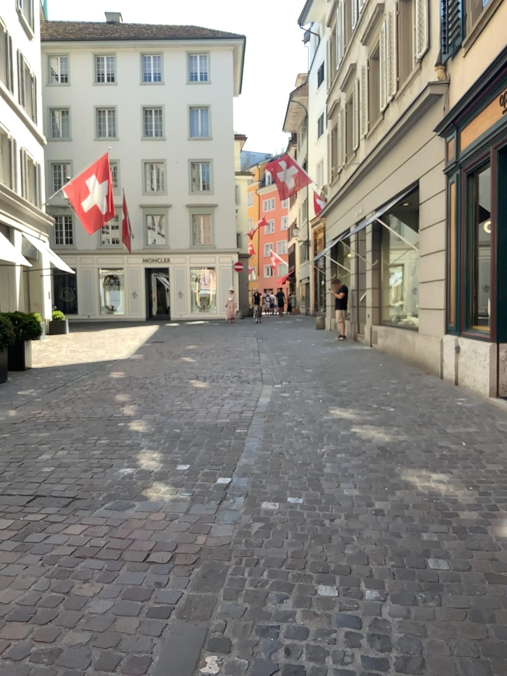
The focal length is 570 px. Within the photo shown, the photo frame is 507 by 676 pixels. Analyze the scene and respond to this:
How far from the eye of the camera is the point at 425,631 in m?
2.11

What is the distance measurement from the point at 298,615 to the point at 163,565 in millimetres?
705

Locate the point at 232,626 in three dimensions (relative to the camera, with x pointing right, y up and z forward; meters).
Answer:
(-0.08, -1.10, 2.15)

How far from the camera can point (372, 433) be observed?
16.1 feet

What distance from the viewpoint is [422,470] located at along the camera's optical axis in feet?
12.9

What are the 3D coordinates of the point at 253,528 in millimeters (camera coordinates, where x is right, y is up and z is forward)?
(-6, -1016, 3002)

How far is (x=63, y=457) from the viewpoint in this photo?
4.31m

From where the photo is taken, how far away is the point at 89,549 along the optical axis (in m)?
2.78

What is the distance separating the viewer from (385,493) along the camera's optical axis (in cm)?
350

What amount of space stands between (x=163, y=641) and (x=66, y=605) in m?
0.50

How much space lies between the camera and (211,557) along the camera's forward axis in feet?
8.79

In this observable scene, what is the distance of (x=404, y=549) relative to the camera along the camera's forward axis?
2.75 meters

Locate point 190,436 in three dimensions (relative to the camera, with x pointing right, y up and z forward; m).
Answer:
(-0.55, -0.86, 4.87)

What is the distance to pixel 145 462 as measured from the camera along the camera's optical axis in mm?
4137

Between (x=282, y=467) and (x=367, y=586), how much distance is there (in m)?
1.64

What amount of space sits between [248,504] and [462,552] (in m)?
1.20
